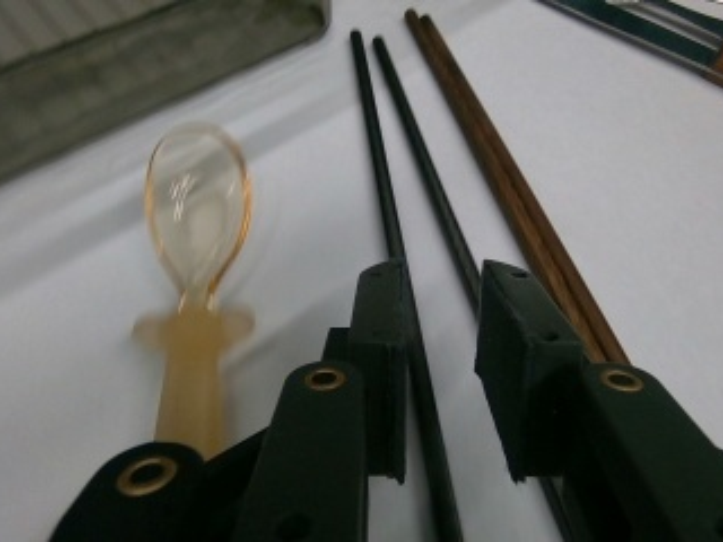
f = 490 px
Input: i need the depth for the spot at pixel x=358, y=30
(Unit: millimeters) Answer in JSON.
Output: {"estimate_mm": 186}
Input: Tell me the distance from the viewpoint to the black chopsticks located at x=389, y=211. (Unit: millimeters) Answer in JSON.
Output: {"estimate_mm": 151}
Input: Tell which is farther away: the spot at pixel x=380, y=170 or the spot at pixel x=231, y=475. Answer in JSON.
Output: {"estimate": "spot at pixel x=380, y=170"}
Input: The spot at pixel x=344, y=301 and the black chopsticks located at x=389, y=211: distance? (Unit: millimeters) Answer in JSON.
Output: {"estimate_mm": 33}
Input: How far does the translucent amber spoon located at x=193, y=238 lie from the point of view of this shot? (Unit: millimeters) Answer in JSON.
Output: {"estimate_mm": 144}
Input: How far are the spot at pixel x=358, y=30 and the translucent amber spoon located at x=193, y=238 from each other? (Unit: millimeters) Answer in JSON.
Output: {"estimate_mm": 103}
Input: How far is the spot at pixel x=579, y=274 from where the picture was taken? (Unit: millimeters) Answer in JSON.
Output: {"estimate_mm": 142}
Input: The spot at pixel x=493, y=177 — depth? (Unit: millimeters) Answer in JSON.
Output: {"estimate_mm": 157}
